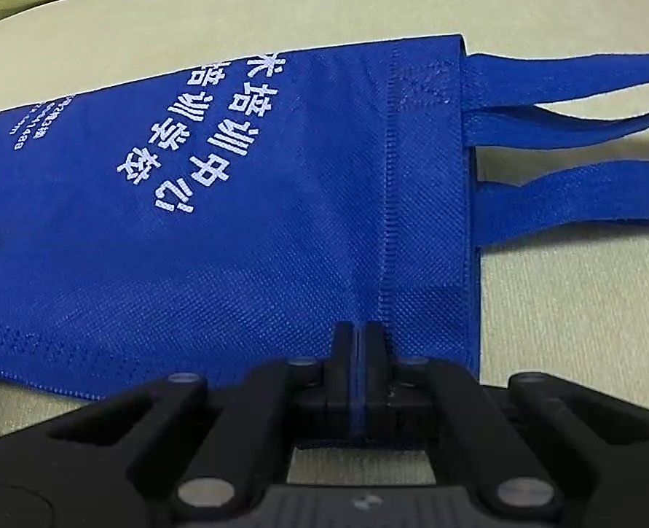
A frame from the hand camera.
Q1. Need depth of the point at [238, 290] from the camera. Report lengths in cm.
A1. approx. 15.6cm

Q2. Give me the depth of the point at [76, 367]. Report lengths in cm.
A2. approx. 15.3cm

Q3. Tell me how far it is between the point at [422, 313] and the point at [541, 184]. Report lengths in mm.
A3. approx. 64mm

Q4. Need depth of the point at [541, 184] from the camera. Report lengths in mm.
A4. approx. 168mm

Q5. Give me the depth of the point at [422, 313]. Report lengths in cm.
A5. approx. 14.5cm

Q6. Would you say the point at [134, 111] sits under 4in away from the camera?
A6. no

